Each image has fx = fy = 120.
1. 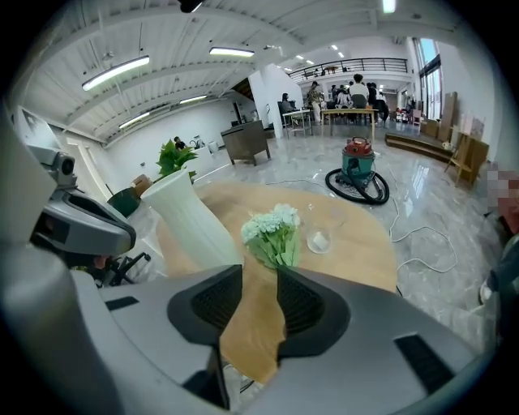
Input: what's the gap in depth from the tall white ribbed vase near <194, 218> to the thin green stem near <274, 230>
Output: 6.4 centimeters.
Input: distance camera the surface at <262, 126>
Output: 197.9 centimeters.
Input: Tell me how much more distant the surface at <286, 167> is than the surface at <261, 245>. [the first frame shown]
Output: 157.7 centimeters.
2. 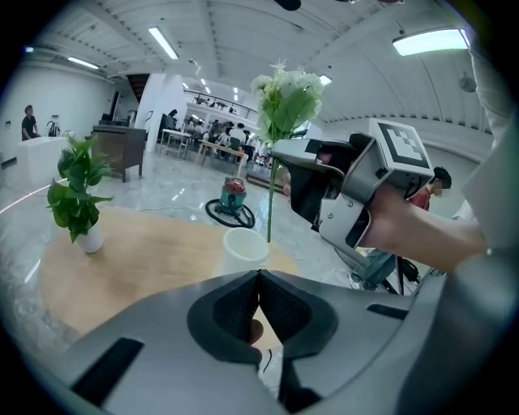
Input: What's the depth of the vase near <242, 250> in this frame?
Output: 21.0 centimeters.
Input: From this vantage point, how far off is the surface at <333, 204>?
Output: 11.1 centimeters.
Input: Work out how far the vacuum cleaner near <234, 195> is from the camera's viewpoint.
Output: 143.7 centimeters.
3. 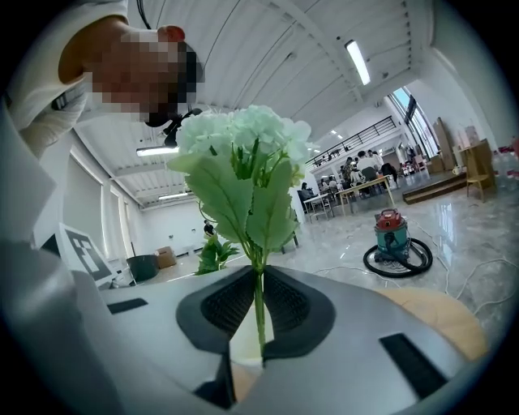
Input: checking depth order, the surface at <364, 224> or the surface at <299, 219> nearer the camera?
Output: The surface at <364, 224>.
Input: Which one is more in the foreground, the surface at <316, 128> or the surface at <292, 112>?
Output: The surface at <292, 112>.
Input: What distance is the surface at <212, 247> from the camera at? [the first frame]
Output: 19.1 centimeters.
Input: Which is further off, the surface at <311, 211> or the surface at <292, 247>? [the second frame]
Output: The surface at <292, 247>.
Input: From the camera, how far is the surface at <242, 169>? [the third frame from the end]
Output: 223.6 centimeters.
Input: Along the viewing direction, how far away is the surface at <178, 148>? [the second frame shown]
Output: 325.2 centimeters.
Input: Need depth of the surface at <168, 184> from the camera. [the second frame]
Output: 169.1 centimeters.
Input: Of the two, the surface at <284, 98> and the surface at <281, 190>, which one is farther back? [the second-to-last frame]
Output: The surface at <281, 190>.
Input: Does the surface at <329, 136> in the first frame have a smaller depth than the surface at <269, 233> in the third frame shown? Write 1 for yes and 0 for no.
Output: 0
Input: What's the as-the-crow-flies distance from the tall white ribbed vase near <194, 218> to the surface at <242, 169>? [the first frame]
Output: 219.4 centimeters.
